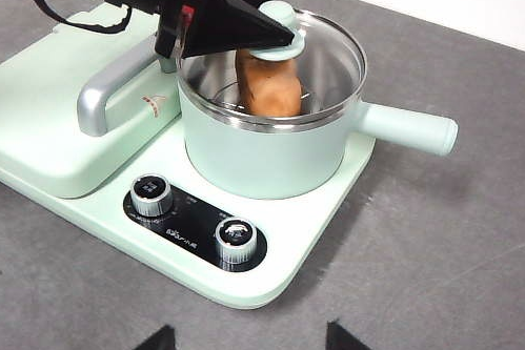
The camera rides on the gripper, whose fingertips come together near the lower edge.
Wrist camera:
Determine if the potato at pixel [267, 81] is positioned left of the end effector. Nope.
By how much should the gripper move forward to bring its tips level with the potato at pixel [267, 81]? Approximately 12.0 inches.
